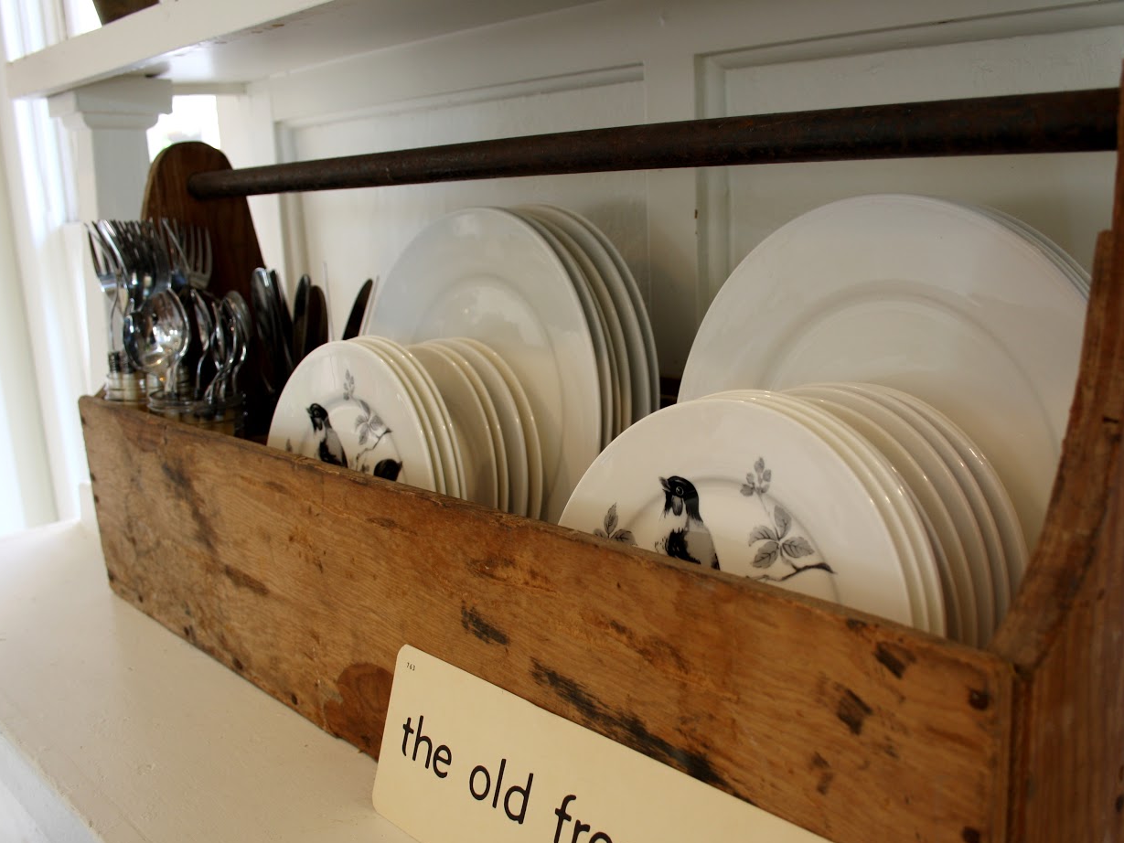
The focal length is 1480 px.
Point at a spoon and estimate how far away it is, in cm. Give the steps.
Pixel: (165, 338)
Edge pixels: (165, 397), (166, 288)
Span in pixels = sqrt((166 - 165)^2 + (397 - 288)^2) = 109 px
Actual span: about 8.8 cm
Distance = focal length * actual span / span in pixels = 1480 * 8.8 / 109 = 119.5 cm
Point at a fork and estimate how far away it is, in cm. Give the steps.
Pixel: (112, 293)
Edge pixels: (94, 224), (123, 372)
Span in pixels = sqrt((123 - 94)^2 + (372 - 224)^2) = 151 px
Actual span: about 12.2 cm
Distance = focal length * actual span / span in pixels = 1480 * 12.2 / 151 = 119.6 cm
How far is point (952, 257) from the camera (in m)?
0.80
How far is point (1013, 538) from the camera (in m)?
0.75
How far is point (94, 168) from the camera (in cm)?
131.9
